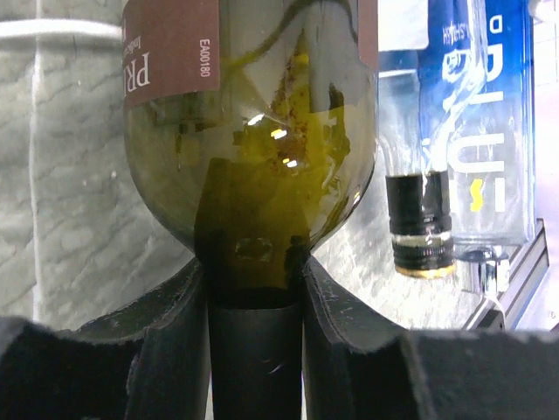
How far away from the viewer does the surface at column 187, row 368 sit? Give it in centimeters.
It's 8.1 cm away.
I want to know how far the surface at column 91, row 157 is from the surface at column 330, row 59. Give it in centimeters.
Estimated: 9.0 cm.
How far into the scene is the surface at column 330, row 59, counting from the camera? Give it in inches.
Depth: 3.4 in.
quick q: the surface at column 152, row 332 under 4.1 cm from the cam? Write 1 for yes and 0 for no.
0
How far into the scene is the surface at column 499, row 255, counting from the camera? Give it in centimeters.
About 23.6 cm from the camera.
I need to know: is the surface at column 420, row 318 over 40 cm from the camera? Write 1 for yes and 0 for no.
0
